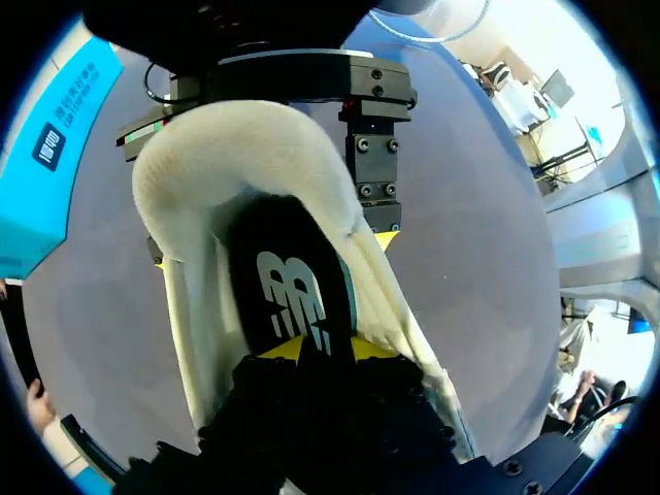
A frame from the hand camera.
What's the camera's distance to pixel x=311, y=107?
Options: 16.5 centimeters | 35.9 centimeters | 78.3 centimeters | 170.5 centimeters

16.5 centimeters

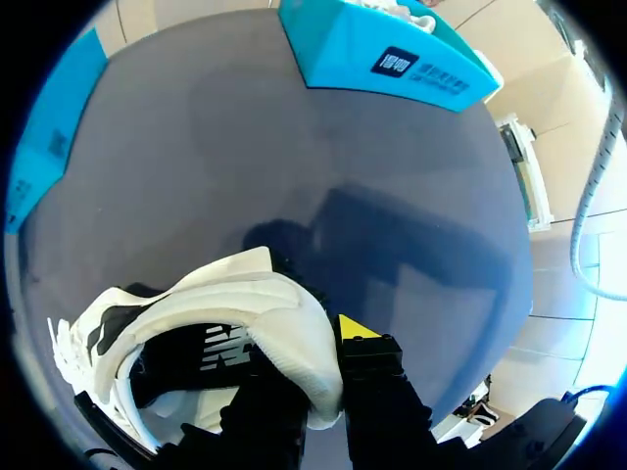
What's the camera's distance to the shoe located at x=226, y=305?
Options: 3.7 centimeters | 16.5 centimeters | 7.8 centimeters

7.8 centimeters

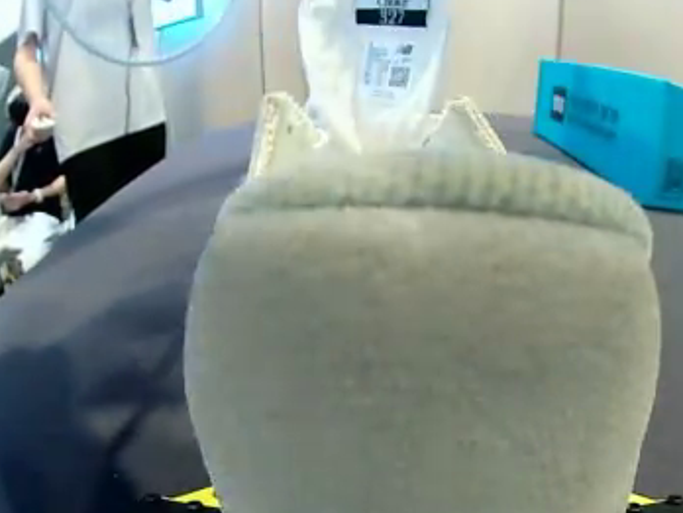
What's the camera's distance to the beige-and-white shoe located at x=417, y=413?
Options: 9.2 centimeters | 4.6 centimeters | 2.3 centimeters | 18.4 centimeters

4.6 centimeters

